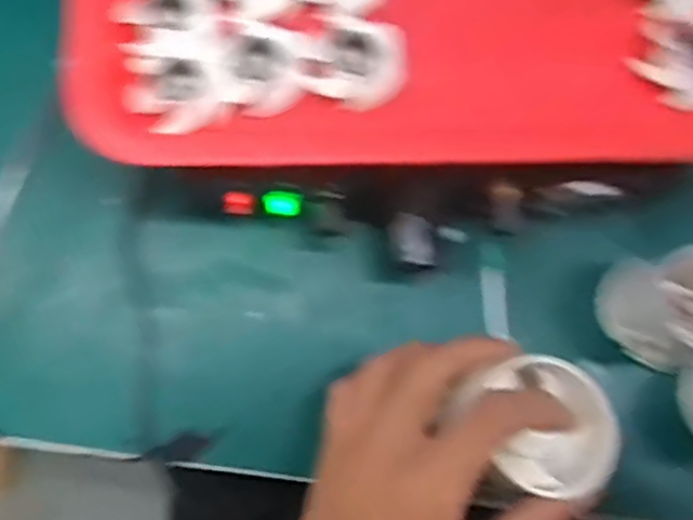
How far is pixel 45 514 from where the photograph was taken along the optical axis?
97.1 centimetres

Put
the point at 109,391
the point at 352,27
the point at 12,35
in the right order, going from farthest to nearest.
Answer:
the point at 12,35 → the point at 109,391 → the point at 352,27

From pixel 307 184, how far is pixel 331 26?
0.08m

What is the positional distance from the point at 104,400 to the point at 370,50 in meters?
0.22

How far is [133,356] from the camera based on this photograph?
358 millimetres

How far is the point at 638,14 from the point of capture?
358mm

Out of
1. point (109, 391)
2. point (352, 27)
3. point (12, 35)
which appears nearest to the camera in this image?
point (352, 27)

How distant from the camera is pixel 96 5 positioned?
293mm

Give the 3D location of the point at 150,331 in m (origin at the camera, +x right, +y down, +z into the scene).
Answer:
(-0.106, 0.038, 0.361)

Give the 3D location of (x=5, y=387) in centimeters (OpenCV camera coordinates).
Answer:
(-18.0, 6.8, 34.6)

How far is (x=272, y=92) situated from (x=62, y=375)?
0.611 ft

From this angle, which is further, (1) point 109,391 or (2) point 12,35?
(2) point 12,35

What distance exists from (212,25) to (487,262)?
18.6 centimetres

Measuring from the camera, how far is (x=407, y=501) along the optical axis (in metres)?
0.27

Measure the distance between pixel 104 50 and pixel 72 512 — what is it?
2.875ft

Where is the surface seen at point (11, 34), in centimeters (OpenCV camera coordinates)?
(-20.9, -14.1, 39.0)

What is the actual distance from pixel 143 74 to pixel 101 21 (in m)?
0.03

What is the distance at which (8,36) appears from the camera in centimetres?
38.9

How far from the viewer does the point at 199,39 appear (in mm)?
308

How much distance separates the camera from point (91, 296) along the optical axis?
36.1cm

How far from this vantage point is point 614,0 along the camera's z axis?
36.3cm

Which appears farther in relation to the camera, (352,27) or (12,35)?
(12,35)
